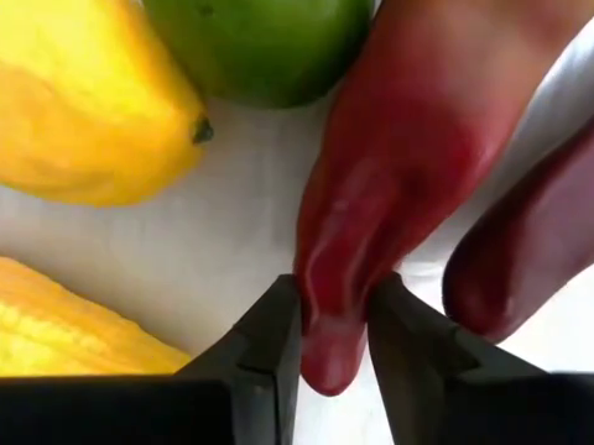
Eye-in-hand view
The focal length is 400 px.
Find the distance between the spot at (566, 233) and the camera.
about 8.8 cm
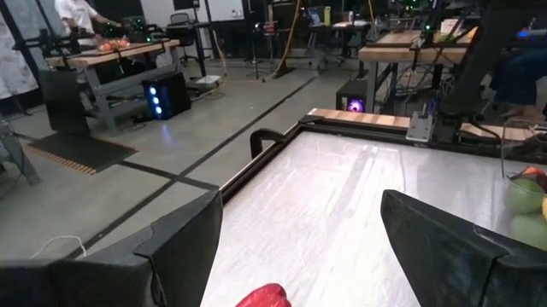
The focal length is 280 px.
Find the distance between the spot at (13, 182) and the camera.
about 241.7 cm
